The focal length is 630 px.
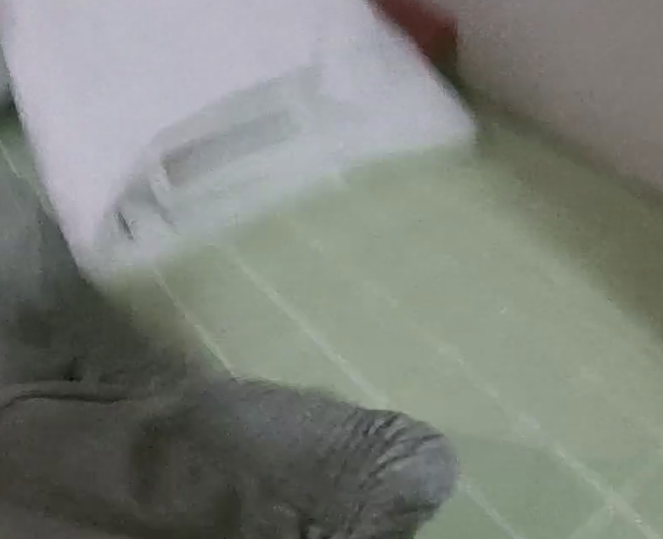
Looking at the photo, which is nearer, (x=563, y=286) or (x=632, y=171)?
(x=563, y=286)

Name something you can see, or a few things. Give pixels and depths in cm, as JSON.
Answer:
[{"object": "white box", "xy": [211, 65], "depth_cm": 31.6}]

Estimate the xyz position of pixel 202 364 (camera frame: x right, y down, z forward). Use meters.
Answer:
(-0.057, 0.040, 0.273)

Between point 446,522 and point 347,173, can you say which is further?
point 347,173

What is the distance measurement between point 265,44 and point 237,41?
0.052 ft

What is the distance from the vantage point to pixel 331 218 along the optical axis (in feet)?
1.118

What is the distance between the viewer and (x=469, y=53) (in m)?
0.432

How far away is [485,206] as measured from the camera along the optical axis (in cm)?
33.9

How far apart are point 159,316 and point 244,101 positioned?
11.3 cm

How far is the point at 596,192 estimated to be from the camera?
1.121 feet

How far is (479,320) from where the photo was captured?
0.275m

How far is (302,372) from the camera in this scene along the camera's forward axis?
26.4 centimetres

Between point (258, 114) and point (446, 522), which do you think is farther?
point (258, 114)

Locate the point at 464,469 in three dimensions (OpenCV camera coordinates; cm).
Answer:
(4.9, 7.3, 22.1)

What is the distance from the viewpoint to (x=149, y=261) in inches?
12.80

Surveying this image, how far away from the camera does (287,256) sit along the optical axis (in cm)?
32.1

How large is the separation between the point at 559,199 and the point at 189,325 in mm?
209

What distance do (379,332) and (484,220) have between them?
0.096 meters
